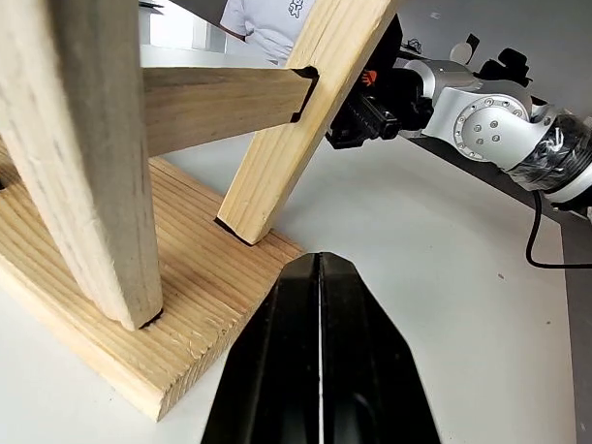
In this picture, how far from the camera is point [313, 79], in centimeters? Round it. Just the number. 16
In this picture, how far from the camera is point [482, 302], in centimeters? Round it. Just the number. 28
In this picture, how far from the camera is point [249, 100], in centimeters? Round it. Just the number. 13
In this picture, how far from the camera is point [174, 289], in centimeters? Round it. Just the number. 17
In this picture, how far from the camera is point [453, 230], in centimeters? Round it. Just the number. 38
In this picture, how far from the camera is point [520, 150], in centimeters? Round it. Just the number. 25
